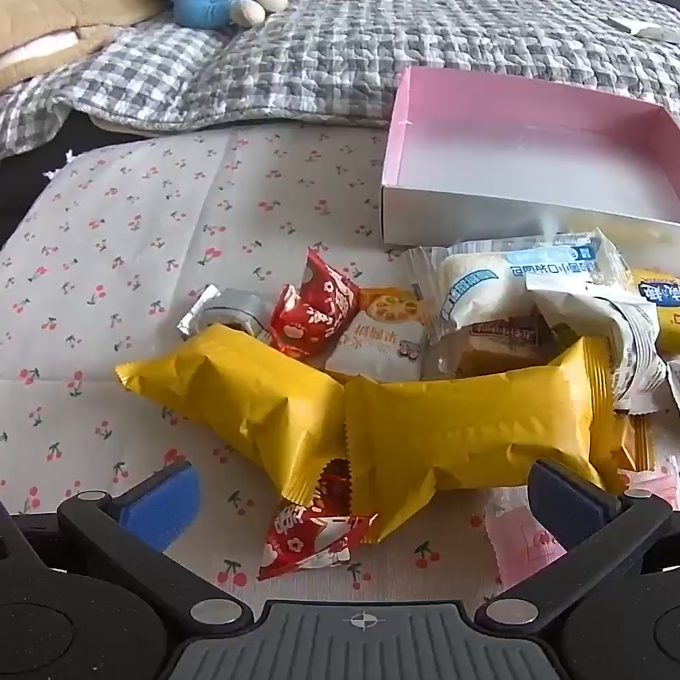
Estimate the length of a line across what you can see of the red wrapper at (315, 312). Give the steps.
Actual size ≈ 3.9 cm
Opposite edges: (282, 290), (341, 330)
Size in the image = √((341 - 282)² + (330 - 290)²) = 71 px
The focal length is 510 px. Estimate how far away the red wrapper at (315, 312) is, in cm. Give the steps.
Distance = focal length × actual size / size in the image = 510 × 3.9 / 71 = 28.0 cm
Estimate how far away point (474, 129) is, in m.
0.416
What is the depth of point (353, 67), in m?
0.444
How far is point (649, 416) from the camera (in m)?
0.235
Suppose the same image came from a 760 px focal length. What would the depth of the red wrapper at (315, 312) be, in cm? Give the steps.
Distance = focal length × actual size / size in the image = 760 × 3.9 / 71 = 41.7 cm
